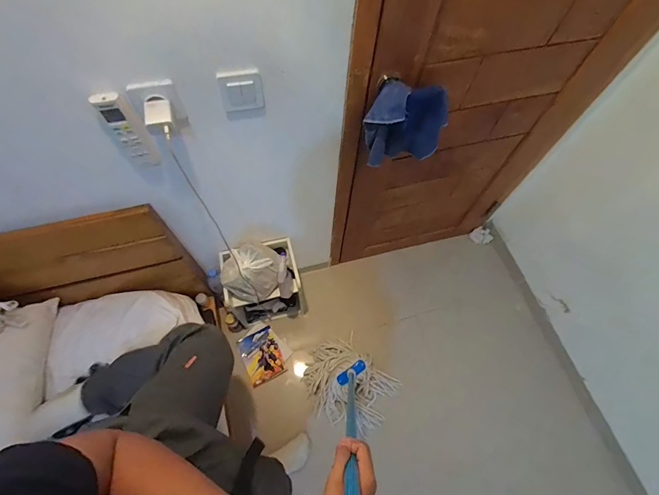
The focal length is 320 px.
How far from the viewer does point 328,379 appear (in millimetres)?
1336

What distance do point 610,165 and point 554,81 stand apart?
46.2 cm

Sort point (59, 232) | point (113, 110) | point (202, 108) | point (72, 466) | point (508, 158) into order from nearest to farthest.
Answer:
point (72, 466) → point (113, 110) → point (202, 108) → point (59, 232) → point (508, 158)

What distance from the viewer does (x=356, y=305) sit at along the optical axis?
1.517 m

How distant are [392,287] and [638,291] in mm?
845

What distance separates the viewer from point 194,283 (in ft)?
4.095

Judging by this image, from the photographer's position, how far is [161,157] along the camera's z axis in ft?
2.293

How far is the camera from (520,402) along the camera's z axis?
1.142 meters

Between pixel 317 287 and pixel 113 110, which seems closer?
pixel 113 110

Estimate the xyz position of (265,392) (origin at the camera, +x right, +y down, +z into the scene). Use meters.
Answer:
(-0.266, 0.605, 1.349)

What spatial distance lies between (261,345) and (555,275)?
51.15 inches

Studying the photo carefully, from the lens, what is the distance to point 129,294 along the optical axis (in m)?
1.062

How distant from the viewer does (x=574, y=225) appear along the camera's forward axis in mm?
1245

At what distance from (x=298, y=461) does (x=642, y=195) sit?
4.961 feet

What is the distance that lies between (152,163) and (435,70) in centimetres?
66.2

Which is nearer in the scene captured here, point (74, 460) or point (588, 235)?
point (74, 460)

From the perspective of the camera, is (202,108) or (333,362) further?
(333,362)

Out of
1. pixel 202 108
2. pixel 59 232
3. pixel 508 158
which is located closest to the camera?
pixel 202 108

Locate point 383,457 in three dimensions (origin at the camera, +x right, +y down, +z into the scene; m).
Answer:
(0.208, 0.809, 1.244)

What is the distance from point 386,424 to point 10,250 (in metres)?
1.337

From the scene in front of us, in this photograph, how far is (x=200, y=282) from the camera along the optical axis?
124.6 cm

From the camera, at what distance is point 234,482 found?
491mm

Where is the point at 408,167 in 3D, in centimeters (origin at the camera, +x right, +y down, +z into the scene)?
(25.4, -25.6, 103.5)
